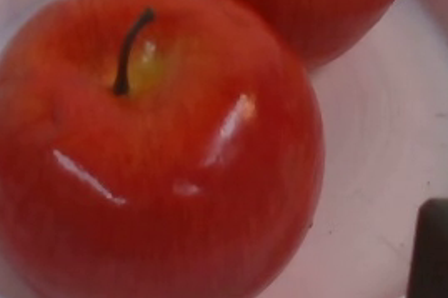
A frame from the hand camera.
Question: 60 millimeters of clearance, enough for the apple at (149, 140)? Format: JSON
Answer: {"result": false}

